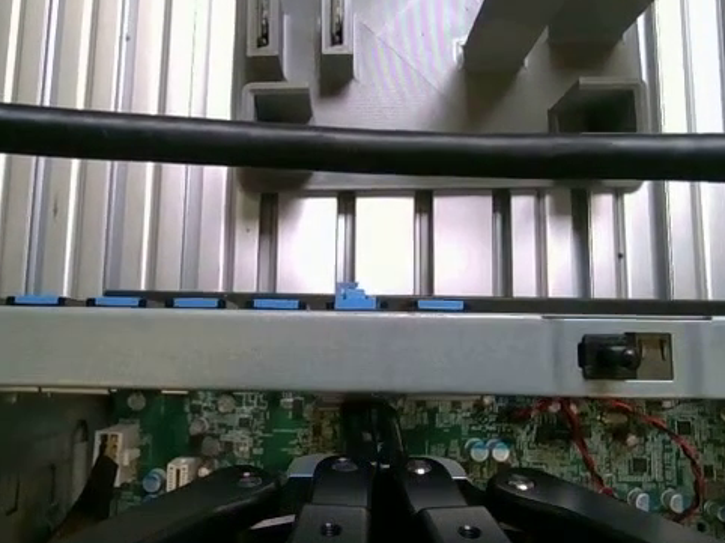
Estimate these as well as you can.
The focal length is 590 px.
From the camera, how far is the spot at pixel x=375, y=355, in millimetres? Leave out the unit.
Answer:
123
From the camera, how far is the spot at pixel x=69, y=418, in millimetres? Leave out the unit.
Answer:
240
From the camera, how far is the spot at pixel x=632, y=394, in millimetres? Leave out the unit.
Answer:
127
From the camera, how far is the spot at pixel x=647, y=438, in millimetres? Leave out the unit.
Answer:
274
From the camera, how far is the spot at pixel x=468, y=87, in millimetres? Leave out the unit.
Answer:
307
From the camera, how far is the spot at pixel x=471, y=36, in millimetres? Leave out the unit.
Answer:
288
